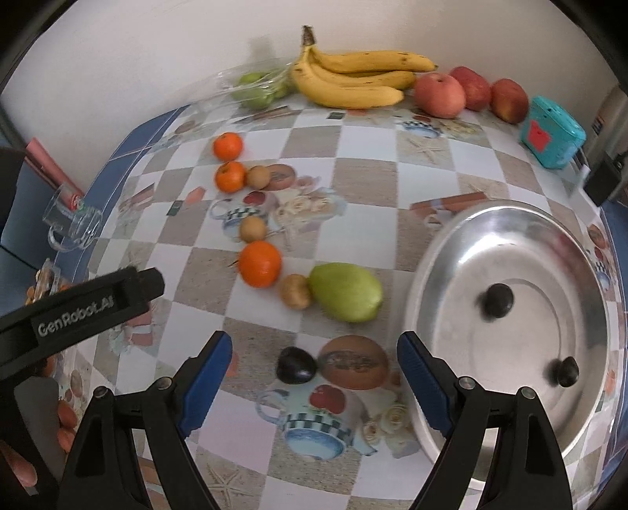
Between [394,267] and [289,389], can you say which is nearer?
[289,389]

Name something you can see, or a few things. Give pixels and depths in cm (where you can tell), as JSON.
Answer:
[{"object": "teal box", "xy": [552, 132]}, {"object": "green pear-like fruit", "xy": [345, 292], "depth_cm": 15.0}, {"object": "orange", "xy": [260, 264], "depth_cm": 17.3}, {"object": "dark plum", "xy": [296, 365], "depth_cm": 14.8}, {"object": "kiwi", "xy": [294, 291], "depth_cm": 17.0}, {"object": "metal tray", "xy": [471, 243], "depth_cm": 16.7}]

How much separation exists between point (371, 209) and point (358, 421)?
0.578ft

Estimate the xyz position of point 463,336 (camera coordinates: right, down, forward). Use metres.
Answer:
(0.114, 0.051, 0.152)

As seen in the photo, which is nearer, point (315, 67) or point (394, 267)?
point (394, 267)

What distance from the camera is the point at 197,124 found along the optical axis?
35.2cm

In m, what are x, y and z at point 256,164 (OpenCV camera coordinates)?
(-0.067, -0.126, 0.262)

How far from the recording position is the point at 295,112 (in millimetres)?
298

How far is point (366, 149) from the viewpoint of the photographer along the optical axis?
239 mm

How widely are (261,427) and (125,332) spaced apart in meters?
0.19

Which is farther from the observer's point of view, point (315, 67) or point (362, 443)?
point (315, 67)

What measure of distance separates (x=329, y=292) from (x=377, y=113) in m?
0.27

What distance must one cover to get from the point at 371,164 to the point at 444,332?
176mm

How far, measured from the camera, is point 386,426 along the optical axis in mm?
138

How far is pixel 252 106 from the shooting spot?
317 mm

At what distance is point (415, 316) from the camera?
0.449 feet

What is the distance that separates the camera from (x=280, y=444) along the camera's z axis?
5.67 inches

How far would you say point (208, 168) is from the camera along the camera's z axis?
280mm
